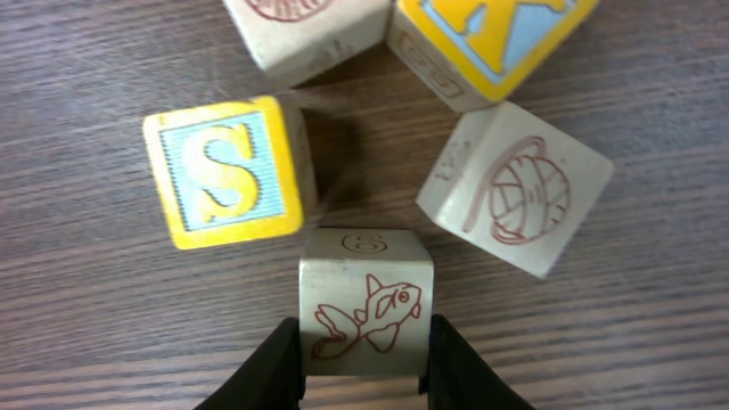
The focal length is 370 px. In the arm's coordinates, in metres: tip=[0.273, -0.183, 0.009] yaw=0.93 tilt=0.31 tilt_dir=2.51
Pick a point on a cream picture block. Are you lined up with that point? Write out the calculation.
Cream picture block: pixel (366, 268)
Spot straight below the gripper: (361, 336)
Gap right in the image ≈ 0.001 m
Gap up in the image ≈ 0.021 m
Image right, in the arm's axes = (cos(yaw), sin(yaw)) = (cos(0.93), sin(0.93)) = (0.598, 0.802)
Image up, in the arm's axes = (-sin(yaw), cos(yaw)) = (-0.802, 0.598)
Move = gap right × image right + gap up × image up = 0.001 × (0.598, 0.802) + 0.021 × (-0.802, 0.598) = (-0.016, 0.013) m
New position = tip + move = (0.273, -0.183) + (-0.016, 0.013) = (0.257, -0.170) m
Distance to move = √((-0.016)² + 0.013²) = 0.021 m
Lined up (within 0.02 m)? 0.021 ≥ 0.02, so no
